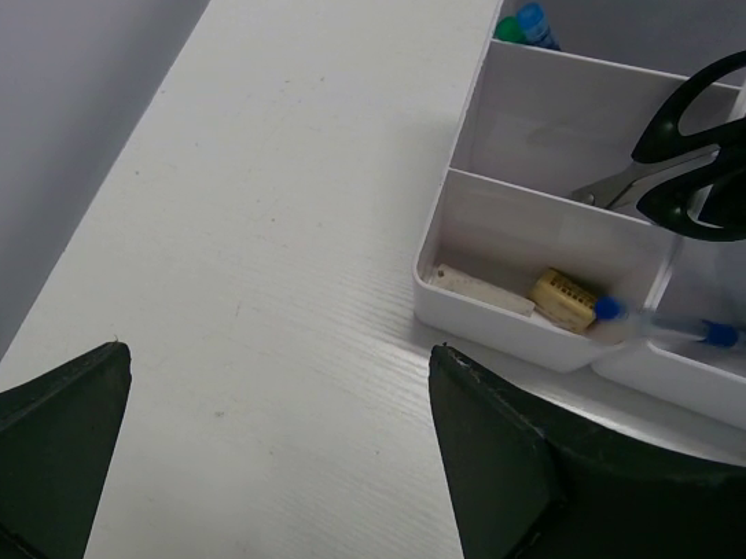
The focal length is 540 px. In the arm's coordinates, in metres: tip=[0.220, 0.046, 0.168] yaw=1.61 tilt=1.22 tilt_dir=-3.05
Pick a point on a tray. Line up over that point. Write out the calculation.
Tray: pixel (513, 337)
Going straight down, the gripper lands at: (334, 420)
Error right in the image ~ 0.091 m
Error up in the image ~ 0.033 m
Image right, in the arm's axes = (cos(yaw), sin(yaw)) = (cos(1.61), sin(1.61)) = (-0.039, 0.999)
Image up, in the arm's axes = (-sin(yaw), cos(yaw)) = (-0.999, -0.039)
Move = error right * image right + error up * image up = 0.091 * (-0.039, 0.999) + 0.033 * (-0.999, -0.039) = (-0.037, 0.090) m
New position = tip + move = (0.220, 0.046) + (-0.037, 0.090) = (0.183, 0.136) m
Distance to move = sqrt((-0.037)**2 + 0.090**2) = 0.097 m
Already lined up (within 0.02 m)? 0.097 >= 0.02, so no
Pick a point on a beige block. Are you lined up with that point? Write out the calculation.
Beige block: pixel (563, 298)
Going straight down, the gripper lands at: (334, 420)
Error right in the image ~ 0.121 m
Error up in the image ~ 0.055 m
Image right, in the arm's axes = (cos(yaw), sin(yaw)) = (cos(1.61), sin(1.61)) = (-0.039, 0.999)
Image up, in the arm's axes = (-sin(yaw), cos(yaw)) = (-0.999, -0.039)
Move = error right * image right + error up * image up = 0.121 * (-0.039, 0.999) + 0.055 * (-0.999, -0.039) = (-0.060, 0.119) m
New position = tip + move = (0.220, 0.046) + (-0.060, 0.119) = (0.160, 0.165) m
Distance to move = sqrt((-0.060)**2 + 0.119**2) = 0.133 m
Lined up (within 0.02 m)? 0.133 >= 0.02, so no
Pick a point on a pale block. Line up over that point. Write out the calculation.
Pale block: pixel (471, 282)
Going straight down, the gripper lands at: (334, 420)
Error right in the image ~ 0.079 m
Error up in the image ~ 0.071 m
Image right, in the arm's axes = (cos(yaw), sin(yaw)) = (cos(1.61), sin(1.61)) = (-0.039, 0.999)
Image up, in the arm's axes = (-sin(yaw), cos(yaw)) = (-0.999, -0.039)
Move = error right * image right + error up * image up = 0.079 * (-0.039, 0.999) + 0.071 * (-0.999, -0.039) = (-0.074, 0.076) m
New position = tip + move = (0.220, 0.046) + (-0.074, 0.076) = (0.146, 0.122) m
Distance to move = sqrt((-0.074)**2 + 0.076**2) = 0.106 m
Already lined up (within 0.02 m)? 0.106 >= 0.02, so no
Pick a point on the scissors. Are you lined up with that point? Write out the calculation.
Scissors: pixel (691, 142)
Going straight down, the gripper lands at: (334, 420)
Error right in the image ~ 0.145 m
Error up in the image ~ 0.084 m
Image right, in the arm's axes = (cos(yaw), sin(yaw)) = (cos(1.61), sin(1.61)) = (-0.039, 0.999)
Image up, in the arm's axes = (-sin(yaw), cos(yaw)) = (-0.999, -0.039)
Move = error right * image right + error up * image up = 0.145 * (-0.039, 0.999) + 0.084 * (-0.999, -0.039) = (-0.090, 0.142) m
New position = tip + move = (0.220, 0.046) + (-0.090, 0.142) = (0.130, 0.188) m
Distance to move = sqrt((-0.090)**2 + 0.142**2) = 0.168 m
Lined up (within 0.02 m)? 0.168 >= 0.02, so no
